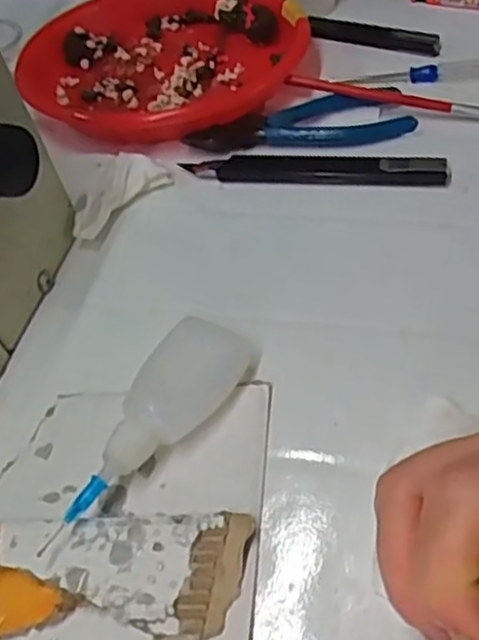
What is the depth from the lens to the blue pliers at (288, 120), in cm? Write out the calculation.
Opposite edges: (189, 136), (417, 126)
True span parallel to the image plane ≈ 13.2 cm
Span in the image = √((417 - 189)² + (136 - 126)²) = 228 px
Focal length ≈ 710 px
Distance from the camera = focal length · true span / span in the image = 710 · 13.2 / 228 = 41.1 cm
